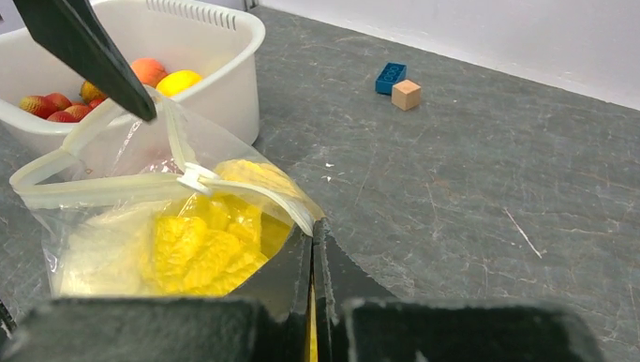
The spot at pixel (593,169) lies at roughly 48.1 cm from the camera.
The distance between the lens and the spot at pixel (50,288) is 40.0 cm.
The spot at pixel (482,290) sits 37.2 cm from the camera.
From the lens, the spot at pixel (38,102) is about 51.4 cm away.
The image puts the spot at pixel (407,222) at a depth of 43.7 cm.
